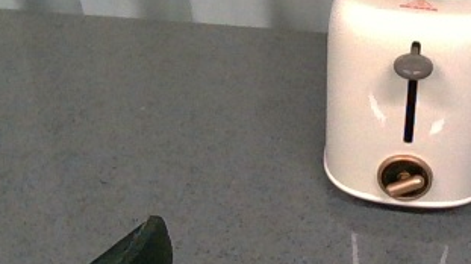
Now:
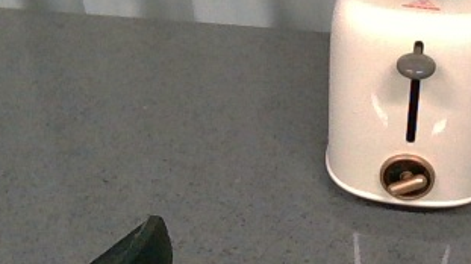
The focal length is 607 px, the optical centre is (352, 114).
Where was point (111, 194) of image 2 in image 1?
[108, 196]
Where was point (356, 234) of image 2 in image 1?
[354, 235]
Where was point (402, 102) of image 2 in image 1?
[399, 102]
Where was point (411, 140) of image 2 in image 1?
[408, 140]
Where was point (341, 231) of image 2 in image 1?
[339, 232]
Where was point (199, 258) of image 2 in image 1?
[196, 259]
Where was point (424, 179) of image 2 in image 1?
[422, 180]
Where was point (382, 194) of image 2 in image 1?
[380, 195]
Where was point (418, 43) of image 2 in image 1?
[415, 43]
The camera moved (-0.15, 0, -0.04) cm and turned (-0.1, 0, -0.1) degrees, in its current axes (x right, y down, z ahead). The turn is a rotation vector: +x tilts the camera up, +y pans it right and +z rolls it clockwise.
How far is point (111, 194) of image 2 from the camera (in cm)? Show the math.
Match in image 1: (108, 196)
Lens distortion: small
Without the rotation = (108, 196) rotated by (0.1, 0, 0.1) degrees = (108, 194)
Disparity in x = 108 - 111 = -3 px, too small to triangulate
Depth ≈ 48.0 cm
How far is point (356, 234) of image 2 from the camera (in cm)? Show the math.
Match in image 1: (354, 235)
Lens distortion: small
Without the rotation = (354, 235) rotated by (0.1, 0, 0.1) degrees = (354, 234)
Disparity in x = 354 - 356 = -2 px, too small to triangulate
Depth ≈ 44.4 cm
